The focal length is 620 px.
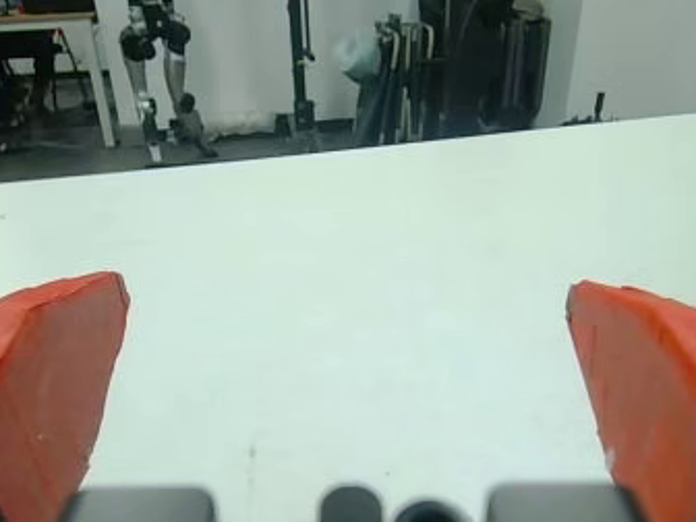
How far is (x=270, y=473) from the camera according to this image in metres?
0.249

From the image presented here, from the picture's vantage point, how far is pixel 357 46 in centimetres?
299.2

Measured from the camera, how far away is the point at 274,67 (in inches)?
128.04

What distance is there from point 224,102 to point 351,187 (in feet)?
9.382

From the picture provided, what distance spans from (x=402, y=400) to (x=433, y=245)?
0.192 meters

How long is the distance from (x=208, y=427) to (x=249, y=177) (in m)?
0.378

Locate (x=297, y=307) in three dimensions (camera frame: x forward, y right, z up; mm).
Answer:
(380, -31, -29)

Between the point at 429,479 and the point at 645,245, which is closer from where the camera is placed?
the point at 429,479

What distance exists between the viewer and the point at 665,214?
525mm

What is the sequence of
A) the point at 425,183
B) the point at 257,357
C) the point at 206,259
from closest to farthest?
1. the point at 257,357
2. the point at 206,259
3. the point at 425,183

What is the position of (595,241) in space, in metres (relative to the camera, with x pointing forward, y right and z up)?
(0.475, 0.186, 0.014)

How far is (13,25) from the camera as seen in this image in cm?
287.5

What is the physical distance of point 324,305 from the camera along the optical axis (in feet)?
1.249

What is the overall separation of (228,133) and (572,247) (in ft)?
9.969

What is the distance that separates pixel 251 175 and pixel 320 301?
26.8cm

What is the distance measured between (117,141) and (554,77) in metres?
2.192

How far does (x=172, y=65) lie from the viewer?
2718 millimetres

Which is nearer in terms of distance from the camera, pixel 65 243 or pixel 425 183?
pixel 65 243

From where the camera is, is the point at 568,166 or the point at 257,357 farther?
the point at 568,166

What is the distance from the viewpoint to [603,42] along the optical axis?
2863 mm

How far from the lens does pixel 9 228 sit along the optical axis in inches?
19.25

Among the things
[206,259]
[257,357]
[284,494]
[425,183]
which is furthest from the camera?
[425,183]

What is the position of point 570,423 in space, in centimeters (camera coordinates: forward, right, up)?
(28.0, 10.3, -7.5)
